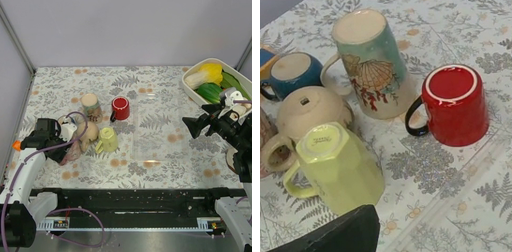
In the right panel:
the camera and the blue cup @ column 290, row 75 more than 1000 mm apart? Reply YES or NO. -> NO
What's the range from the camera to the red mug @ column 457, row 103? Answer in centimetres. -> 52.1 cm
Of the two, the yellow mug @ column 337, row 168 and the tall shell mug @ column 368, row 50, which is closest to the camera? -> the yellow mug
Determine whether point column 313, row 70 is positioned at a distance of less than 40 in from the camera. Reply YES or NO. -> YES
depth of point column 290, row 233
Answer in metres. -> 0.566 m
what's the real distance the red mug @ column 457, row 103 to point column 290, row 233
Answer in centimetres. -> 27.6 cm
